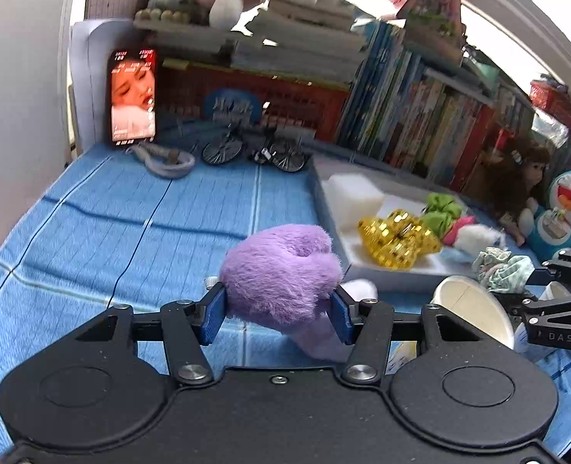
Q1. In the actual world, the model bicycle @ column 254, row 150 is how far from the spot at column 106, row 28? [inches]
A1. 12.4

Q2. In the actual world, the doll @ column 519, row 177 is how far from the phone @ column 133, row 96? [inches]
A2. 31.2

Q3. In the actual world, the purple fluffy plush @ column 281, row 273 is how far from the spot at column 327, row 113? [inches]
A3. 16.5

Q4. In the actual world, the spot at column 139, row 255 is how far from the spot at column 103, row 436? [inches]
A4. 9.0

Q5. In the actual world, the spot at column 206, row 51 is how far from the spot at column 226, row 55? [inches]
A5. 1.4

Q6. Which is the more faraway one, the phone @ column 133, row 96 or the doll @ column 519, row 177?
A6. doll

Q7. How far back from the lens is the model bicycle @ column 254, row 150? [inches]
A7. 17.4

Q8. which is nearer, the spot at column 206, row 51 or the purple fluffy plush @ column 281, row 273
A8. purple fluffy plush @ column 281, row 273

